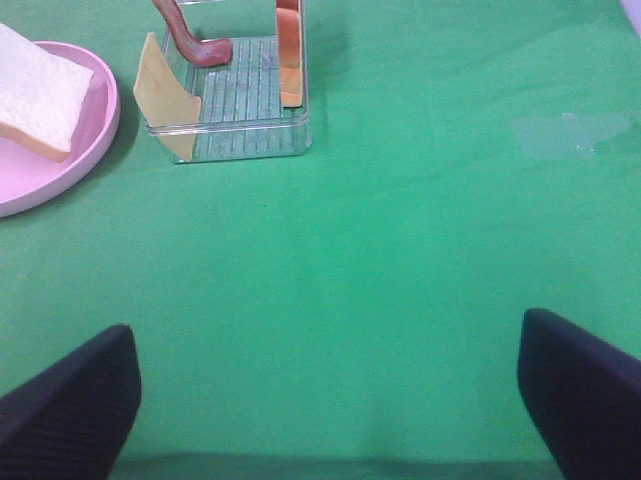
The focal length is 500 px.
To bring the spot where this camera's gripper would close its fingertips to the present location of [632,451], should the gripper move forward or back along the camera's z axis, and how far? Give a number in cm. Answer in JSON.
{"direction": "back", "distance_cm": 3.9}

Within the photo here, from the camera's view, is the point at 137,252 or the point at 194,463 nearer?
the point at 194,463

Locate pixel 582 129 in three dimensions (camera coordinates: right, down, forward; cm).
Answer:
(22.3, -7.9, 43.1)

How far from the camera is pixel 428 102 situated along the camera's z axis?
0.461m

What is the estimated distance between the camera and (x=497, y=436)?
0.990ft

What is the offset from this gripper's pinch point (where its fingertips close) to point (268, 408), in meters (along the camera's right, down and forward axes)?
(-0.033, 0.087, 0.199)

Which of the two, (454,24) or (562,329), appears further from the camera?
(454,24)

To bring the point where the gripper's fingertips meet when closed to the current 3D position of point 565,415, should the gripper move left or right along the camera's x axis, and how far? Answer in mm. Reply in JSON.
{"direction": "right", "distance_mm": 49}

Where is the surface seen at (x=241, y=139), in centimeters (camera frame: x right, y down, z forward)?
(-6.8, -7.2, 43.7)

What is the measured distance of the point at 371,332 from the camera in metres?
0.342

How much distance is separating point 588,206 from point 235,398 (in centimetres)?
29.5

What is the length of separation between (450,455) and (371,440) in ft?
0.153

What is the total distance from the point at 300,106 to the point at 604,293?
289 mm

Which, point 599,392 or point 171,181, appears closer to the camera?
point 599,392

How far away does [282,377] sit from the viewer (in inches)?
12.95

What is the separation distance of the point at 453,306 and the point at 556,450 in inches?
9.70

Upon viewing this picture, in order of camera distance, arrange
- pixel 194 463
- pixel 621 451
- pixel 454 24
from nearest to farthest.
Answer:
1. pixel 621 451
2. pixel 194 463
3. pixel 454 24

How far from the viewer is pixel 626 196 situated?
0.390 m

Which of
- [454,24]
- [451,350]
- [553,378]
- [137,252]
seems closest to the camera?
[553,378]

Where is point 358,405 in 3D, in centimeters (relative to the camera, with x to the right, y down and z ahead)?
(2.4, 11.6, 31.6)

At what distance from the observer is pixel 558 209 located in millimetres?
387

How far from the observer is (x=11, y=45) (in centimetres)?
44.5

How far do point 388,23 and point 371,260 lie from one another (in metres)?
0.287

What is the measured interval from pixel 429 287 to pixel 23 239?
1.048 feet

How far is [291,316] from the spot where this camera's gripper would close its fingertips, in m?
0.235

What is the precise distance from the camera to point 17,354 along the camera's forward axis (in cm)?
35.0

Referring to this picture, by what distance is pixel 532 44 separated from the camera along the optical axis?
0.496 metres
